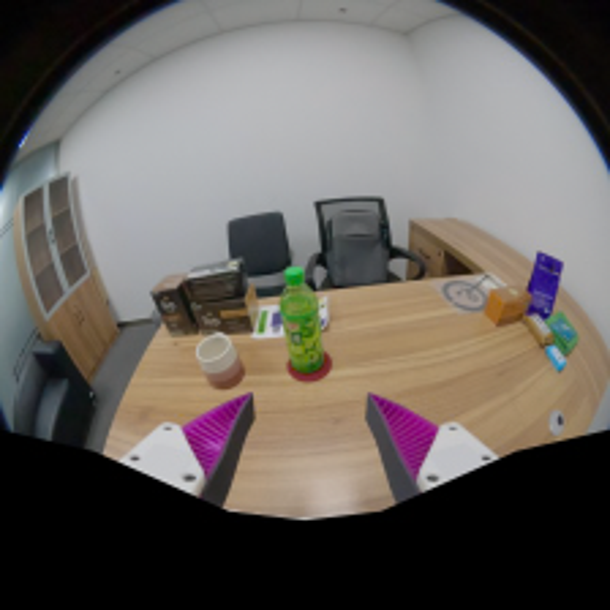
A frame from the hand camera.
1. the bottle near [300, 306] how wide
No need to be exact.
5 cm
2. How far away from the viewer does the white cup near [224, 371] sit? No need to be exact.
41 cm
